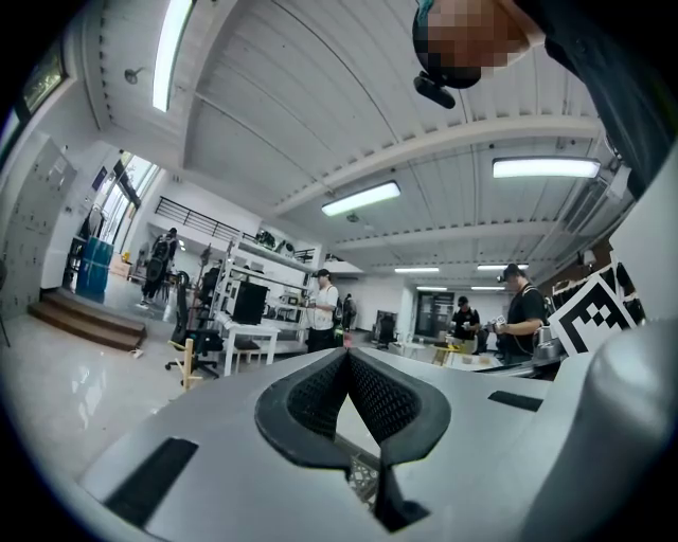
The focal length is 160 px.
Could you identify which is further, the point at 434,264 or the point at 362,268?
the point at 362,268

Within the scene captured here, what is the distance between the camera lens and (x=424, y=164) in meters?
1.551

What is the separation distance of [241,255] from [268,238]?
17.071 ft

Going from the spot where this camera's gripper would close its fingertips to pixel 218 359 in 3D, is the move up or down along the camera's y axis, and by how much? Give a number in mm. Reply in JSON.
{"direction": "down", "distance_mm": 1202}

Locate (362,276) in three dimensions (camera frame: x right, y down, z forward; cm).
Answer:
(81.4, 32.1, 641.5)

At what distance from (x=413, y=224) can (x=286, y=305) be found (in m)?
2.787

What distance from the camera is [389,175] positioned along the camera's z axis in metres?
1.835

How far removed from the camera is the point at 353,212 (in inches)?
109.61

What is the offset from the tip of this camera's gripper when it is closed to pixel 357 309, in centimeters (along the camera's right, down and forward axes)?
(57.6, 155.2, 605.3)

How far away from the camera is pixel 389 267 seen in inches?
205.10

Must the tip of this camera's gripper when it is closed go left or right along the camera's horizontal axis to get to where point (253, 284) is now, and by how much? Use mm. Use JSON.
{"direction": "left", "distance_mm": 993}

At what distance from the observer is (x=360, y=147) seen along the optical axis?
152.3 centimetres

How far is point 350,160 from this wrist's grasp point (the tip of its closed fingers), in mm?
2116

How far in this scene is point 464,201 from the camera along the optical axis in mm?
1909

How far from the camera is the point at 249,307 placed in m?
1.587

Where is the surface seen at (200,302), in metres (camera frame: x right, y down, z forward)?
(-3.239, 0.764, 2.917)

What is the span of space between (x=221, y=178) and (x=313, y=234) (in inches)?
89.92

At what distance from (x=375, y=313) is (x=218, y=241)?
7745 mm

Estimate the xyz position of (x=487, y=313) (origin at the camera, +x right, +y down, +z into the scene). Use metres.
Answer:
(5.714, 1.778, 4.912)

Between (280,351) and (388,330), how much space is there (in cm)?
328.3

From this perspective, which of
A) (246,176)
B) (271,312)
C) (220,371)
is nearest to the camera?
(220,371)

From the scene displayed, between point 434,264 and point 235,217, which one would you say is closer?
point 434,264

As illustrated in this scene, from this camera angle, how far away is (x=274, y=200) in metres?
2.734

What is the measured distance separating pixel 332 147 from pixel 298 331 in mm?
3514

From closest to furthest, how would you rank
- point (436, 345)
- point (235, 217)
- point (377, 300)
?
point (436, 345)
point (377, 300)
point (235, 217)

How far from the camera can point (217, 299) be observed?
224.4 centimetres
